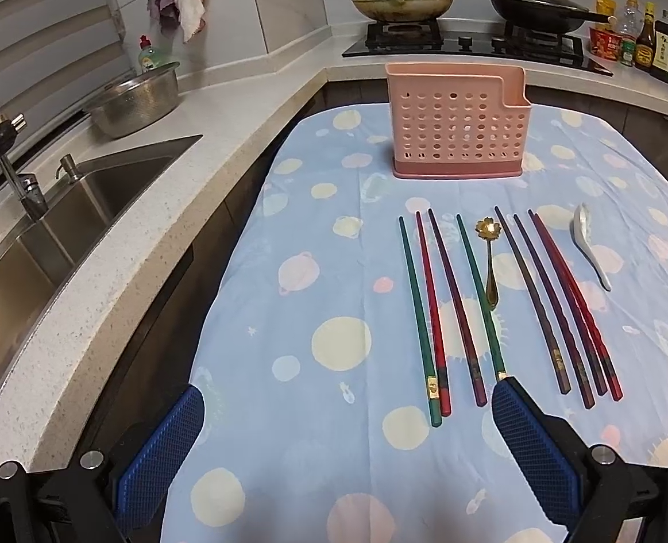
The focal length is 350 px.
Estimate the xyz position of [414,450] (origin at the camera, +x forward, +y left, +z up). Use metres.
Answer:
(0.220, -0.056, -0.125)

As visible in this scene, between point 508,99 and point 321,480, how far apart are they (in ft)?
1.599

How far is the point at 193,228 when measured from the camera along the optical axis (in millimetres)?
398

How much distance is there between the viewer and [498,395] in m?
0.105

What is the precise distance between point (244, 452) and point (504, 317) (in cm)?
24.3

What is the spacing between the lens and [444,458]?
0.212m

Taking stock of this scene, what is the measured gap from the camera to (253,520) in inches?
7.78

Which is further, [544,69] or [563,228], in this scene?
[544,69]

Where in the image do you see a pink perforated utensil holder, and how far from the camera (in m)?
[458,127], 0.390 m

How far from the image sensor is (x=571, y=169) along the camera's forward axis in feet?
1.407

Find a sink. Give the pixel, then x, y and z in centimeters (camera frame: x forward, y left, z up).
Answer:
(46, 251), at (56.4, 61.1, 4.6)

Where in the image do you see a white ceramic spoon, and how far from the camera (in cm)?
(582, 233), 32.7 cm

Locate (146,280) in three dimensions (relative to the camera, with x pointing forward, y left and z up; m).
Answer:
(0.325, 0.192, -0.008)

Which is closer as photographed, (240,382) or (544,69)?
(240,382)

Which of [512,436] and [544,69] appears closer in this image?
[512,436]

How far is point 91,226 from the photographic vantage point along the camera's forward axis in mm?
657

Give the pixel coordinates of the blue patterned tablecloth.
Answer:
(321, 481)

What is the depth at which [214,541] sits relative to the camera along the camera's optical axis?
0.611ft

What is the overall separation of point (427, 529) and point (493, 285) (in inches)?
8.71

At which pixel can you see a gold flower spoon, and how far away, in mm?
(489, 260), 332 mm

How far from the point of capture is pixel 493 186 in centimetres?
41.9

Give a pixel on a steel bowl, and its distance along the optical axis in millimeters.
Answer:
[138,99], 650 millimeters

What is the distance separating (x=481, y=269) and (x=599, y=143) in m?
0.443
